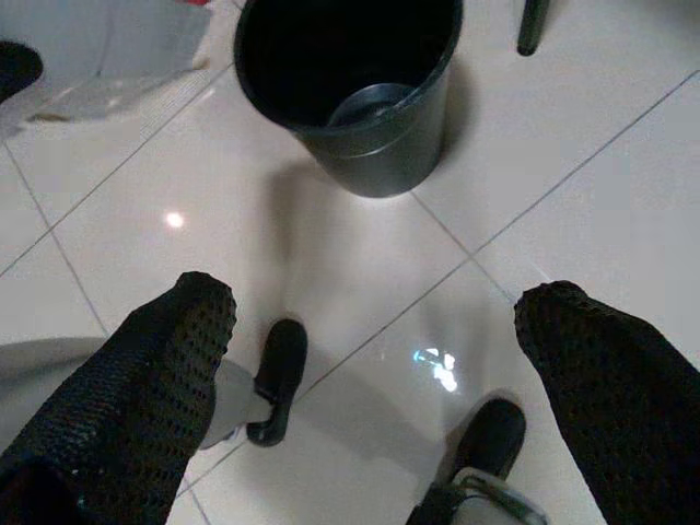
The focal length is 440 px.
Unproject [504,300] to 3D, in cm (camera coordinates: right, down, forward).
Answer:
(20.7, 5.7, 60.0)

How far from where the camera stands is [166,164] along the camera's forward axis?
77.5 centimetres

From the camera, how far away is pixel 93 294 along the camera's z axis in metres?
0.764

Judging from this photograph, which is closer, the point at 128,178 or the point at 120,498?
the point at 120,498

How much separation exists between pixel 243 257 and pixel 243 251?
0.42 inches

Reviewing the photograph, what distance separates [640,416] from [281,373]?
0.590m

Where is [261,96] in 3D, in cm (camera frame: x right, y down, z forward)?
(-10.0, -17.9, 49.4)

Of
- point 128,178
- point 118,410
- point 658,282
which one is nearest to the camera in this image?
point 118,410

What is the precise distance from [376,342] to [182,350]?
56.8cm

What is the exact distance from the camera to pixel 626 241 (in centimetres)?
57.8

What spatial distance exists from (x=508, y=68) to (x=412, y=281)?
13.45 inches

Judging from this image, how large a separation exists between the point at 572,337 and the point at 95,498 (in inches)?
3.16

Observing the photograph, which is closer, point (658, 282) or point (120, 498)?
point (120, 498)

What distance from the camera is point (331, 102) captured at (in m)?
0.687

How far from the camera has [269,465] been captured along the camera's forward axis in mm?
635

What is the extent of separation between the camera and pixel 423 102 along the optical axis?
440 mm

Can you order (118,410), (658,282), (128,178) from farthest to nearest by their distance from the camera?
(128,178) > (658,282) > (118,410)

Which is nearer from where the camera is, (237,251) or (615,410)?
(615,410)

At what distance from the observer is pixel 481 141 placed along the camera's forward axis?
644 mm

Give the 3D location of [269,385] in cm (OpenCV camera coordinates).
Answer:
(-11.4, 17.8, 61.8)

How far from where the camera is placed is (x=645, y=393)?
66 millimetres

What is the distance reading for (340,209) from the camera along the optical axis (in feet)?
2.225
